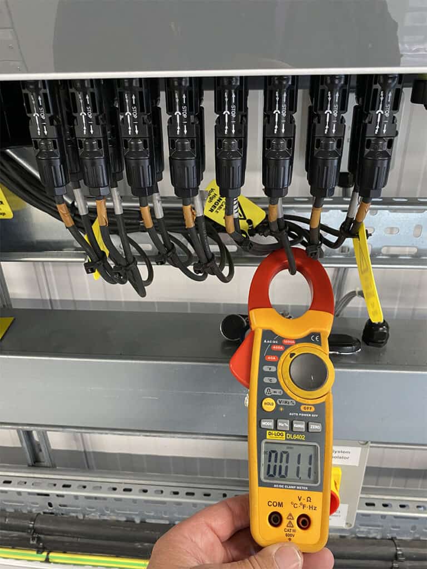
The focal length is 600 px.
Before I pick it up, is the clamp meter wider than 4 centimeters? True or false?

true

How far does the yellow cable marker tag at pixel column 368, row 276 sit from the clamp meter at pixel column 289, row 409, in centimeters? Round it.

12 centimeters

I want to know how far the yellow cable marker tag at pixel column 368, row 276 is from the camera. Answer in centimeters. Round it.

45 centimeters

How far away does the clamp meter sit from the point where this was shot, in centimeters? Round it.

45 centimeters

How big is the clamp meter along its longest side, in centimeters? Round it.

23 centimeters

